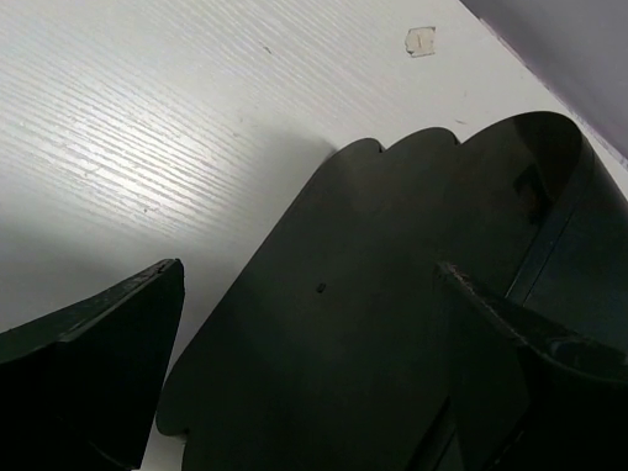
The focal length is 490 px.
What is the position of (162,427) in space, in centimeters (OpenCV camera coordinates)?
(-7.9, 9.9, 25.5)

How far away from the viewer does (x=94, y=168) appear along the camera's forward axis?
0.26 metres

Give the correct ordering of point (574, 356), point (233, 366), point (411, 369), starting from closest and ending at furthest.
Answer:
point (574, 356) → point (411, 369) → point (233, 366)

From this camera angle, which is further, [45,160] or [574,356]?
[45,160]

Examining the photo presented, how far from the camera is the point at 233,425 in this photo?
20.3cm

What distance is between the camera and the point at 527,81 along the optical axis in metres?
0.40

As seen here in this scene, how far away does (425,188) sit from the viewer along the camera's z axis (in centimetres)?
20.6

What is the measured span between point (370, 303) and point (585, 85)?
0.36m

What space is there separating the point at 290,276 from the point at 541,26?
0.30 metres

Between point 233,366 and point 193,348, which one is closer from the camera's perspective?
point 233,366

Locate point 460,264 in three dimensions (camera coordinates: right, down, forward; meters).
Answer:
(0.049, 0.010, 0.162)

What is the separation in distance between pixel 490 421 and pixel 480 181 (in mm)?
104

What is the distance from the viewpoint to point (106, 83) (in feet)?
0.83

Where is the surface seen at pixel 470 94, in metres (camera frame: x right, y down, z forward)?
(0.124, -0.111, 0.374)

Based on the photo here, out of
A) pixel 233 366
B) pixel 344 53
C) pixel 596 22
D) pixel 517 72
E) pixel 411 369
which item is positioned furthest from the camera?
pixel 517 72

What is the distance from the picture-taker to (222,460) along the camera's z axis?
0.19m

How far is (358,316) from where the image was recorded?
0.18m

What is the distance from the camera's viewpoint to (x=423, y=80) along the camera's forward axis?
1.155ft

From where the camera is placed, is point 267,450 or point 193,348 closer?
point 267,450

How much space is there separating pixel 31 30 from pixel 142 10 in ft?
0.18

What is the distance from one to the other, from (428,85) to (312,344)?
9.36 inches

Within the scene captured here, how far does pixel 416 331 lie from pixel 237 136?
179mm

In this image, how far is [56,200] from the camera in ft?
0.81
